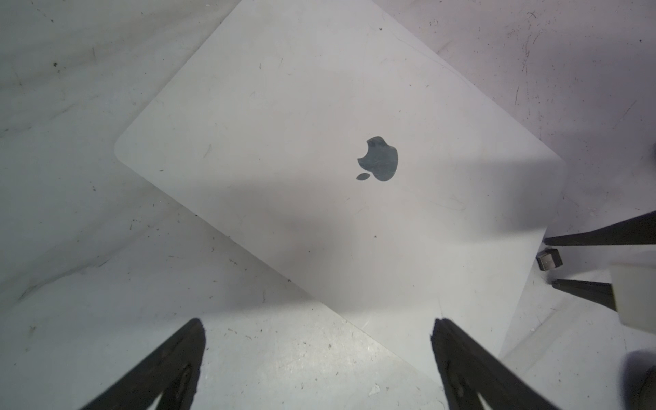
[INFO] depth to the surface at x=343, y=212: 16.8 centimetres
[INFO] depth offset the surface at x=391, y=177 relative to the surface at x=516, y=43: -5.7 centimetres
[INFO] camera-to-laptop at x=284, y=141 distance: 16.7 centimetres
